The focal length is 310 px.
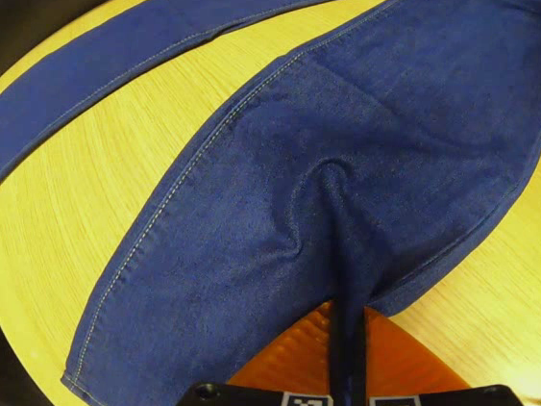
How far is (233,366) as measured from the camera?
142 mm

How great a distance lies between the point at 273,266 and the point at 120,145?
0.153 meters

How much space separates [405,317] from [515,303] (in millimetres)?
71

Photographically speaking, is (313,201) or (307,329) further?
(313,201)

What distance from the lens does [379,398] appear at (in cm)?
6.3

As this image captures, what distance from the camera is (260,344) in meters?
0.145

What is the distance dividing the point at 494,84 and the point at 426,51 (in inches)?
2.59

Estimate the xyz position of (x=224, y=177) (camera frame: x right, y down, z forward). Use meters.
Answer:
(-0.028, -0.017, 0.185)

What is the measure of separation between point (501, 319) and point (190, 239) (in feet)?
0.616

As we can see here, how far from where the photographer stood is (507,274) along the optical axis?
0.447ft

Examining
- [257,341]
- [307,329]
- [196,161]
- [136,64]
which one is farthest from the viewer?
[136,64]

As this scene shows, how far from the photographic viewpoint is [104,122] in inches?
8.73

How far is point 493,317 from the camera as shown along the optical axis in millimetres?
129

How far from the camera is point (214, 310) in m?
0.155

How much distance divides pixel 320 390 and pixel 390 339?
41mm

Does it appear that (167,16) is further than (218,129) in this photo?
Yes

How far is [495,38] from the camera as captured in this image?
0.199 meters

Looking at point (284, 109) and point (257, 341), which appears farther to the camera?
point (284, 109)

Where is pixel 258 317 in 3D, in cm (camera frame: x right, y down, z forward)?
(-0.9, 6.7, 15.0)

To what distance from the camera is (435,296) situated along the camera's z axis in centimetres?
14.2

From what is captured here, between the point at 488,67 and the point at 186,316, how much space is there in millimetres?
304

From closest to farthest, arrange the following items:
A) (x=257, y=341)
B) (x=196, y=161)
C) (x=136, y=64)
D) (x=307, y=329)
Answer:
(x=307, y=329) → (x=257, y=341) → (x=196, y=161) → (x=136, y=64)

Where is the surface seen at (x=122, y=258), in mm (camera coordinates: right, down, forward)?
(-96, 39, 177)
